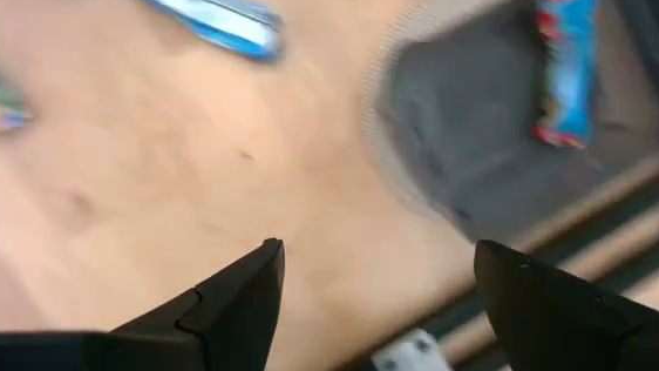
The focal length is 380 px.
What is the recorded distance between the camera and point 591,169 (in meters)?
0.313

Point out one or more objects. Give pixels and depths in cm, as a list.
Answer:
- blue-and-red bar (565,58): 27.0 cm

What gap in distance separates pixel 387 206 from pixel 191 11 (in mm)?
207

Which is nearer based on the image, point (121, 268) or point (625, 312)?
point (625, 312)

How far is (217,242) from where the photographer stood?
311mm

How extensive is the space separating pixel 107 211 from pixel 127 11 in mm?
153

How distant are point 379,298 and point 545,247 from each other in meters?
0.152

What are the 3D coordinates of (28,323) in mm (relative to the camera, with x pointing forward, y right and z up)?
(309, -240, -110)

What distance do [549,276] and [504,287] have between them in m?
0.013

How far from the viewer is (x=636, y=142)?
0.312 m

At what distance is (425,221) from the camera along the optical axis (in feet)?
1.047

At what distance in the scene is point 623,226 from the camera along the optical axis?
318mm

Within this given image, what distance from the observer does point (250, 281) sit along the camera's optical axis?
3.04 inches

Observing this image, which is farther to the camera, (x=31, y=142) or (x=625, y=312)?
(x=31, y=142)

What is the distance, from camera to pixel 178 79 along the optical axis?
297 mm

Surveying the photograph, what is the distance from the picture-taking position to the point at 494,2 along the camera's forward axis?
29.9cm

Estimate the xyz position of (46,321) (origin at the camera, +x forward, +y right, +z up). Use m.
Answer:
(0.310, -0.226, -0.108)

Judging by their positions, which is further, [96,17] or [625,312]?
[96,17]
